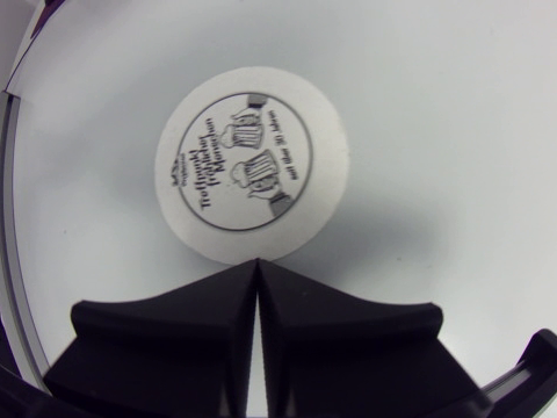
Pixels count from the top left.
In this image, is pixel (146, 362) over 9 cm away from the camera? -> No.
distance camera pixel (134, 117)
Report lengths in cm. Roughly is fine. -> Approximately 14 cm.
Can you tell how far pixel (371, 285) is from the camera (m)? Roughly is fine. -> Approximately 0.11 m.
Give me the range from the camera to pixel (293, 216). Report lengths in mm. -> Approximately 116 mm.
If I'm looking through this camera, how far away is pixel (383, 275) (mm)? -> Approximately 105 mm.
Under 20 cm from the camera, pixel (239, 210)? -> Yes.
